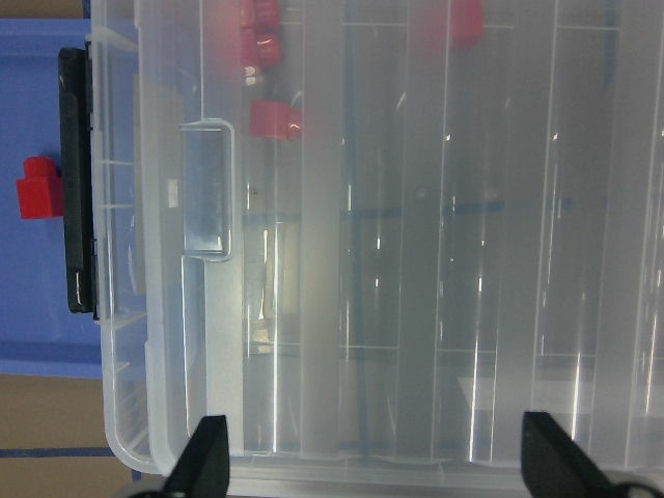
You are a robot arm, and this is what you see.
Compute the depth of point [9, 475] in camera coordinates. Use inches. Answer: 20.5in.
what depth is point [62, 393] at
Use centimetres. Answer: 50.0cm.
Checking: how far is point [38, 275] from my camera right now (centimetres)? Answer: 49.3cm.
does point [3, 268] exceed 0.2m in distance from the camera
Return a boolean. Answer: True
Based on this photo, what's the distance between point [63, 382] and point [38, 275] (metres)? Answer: 0.113m.
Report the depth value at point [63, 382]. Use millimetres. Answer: 497mm.
